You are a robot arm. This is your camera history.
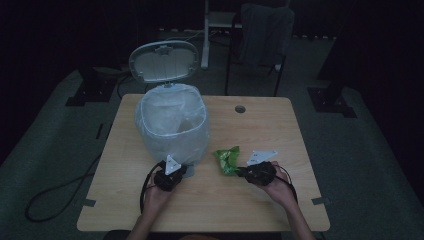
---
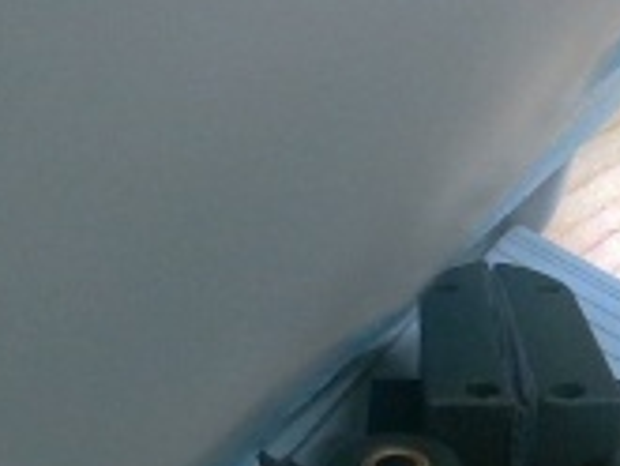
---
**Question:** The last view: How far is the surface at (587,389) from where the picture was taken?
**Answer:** 0.074 metres

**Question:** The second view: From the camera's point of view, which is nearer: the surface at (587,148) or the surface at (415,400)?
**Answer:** The surface at (415,400)

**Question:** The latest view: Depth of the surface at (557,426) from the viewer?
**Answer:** 0.072 metres

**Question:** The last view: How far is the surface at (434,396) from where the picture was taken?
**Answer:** 0.074 metres

